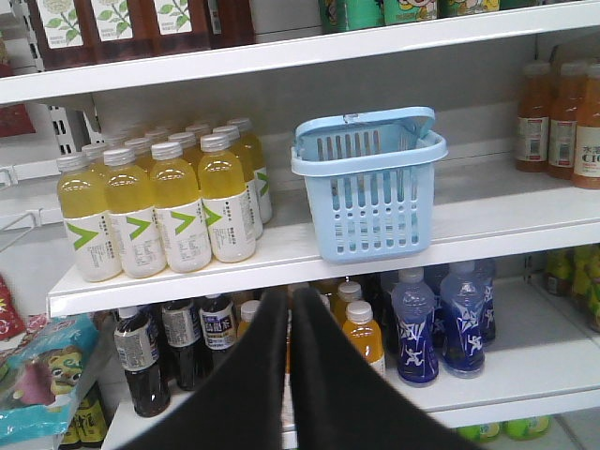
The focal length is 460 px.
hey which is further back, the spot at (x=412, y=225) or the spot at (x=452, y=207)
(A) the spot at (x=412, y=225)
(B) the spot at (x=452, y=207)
B

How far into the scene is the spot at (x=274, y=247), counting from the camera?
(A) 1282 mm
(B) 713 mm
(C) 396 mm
B

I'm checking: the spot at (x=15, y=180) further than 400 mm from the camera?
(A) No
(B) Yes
B

